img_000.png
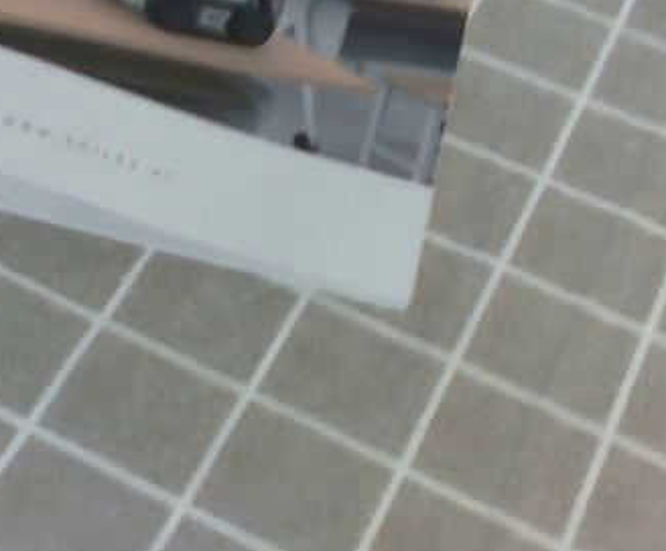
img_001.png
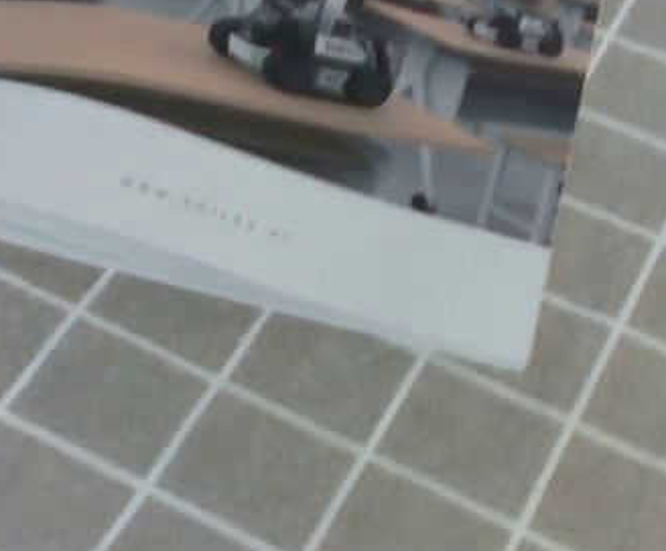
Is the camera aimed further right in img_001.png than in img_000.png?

no

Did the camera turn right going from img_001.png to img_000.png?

yes

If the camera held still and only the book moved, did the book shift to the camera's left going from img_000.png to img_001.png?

no

